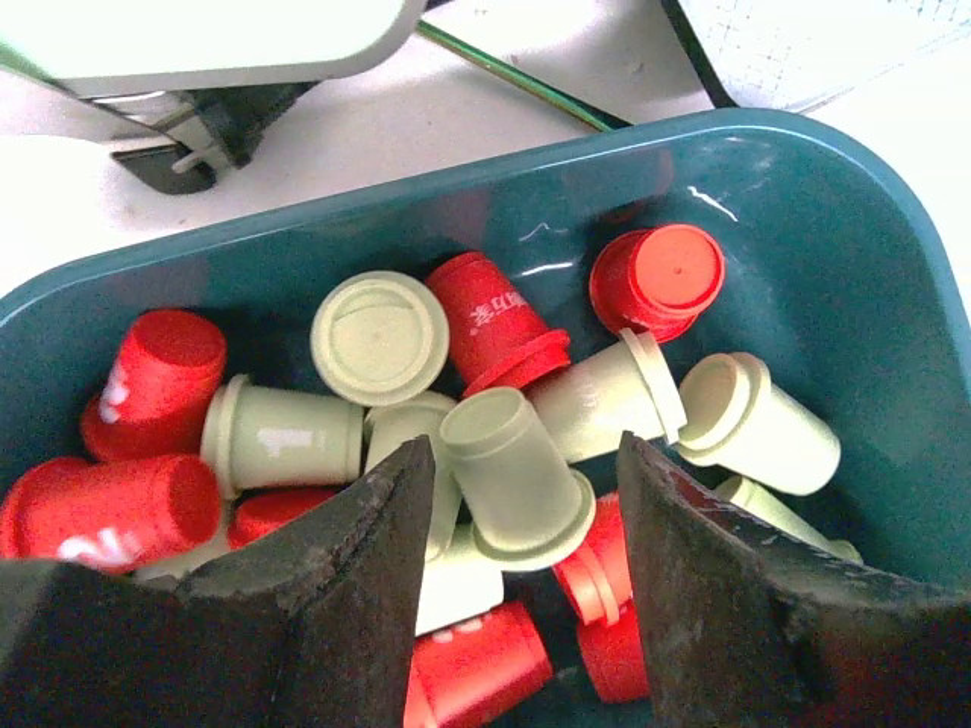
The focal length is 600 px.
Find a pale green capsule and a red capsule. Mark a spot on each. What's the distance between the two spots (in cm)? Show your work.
Pale green capsule: pixel (515, 502), depth: about 15.0 cm
Red capsule: pixel (493, 319), depth: about 16.4 cm
Offset in the image plane: about 4.8 cm
Depth offset = 16.4 - 15.0 = 1.4 cm
Total distance = sqrt(offset in the image plane^2 + depth offset^2) = sqrt(4.8^2 + 1.4^2) = 5.0 cm
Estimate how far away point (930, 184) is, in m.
0.201
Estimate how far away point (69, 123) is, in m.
0.161
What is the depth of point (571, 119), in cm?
20.1
